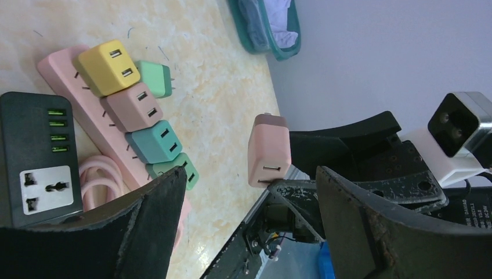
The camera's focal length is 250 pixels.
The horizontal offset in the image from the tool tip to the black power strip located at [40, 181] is 6.6 in left.
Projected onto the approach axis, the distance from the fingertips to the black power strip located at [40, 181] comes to 0.8 in.
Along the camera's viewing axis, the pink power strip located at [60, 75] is 8.6 in out.
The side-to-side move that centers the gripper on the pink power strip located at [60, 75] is 6.6 in left.
